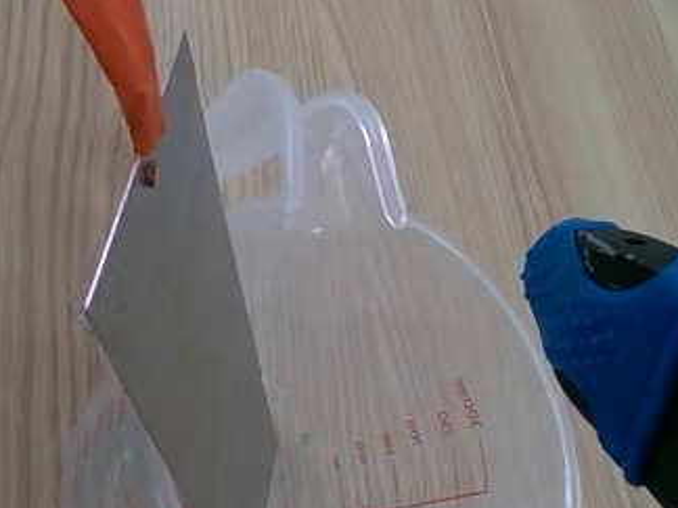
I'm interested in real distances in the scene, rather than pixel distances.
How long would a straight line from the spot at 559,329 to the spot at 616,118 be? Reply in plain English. Taking depth into account, the spot at 559,329 and the spot at 616,118 are 13.3 inches apart.
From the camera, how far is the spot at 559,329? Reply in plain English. The camera is separated from the spot at 559,329 by 4.3 inches.
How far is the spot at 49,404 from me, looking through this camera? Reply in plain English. From the viewpoint of this photo, the spot at 49,404 is 8.1 inches away.
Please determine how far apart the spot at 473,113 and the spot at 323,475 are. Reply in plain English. Straight-line distance, the spot at 473,113 to the spot at 323,475: 7.1 inches.
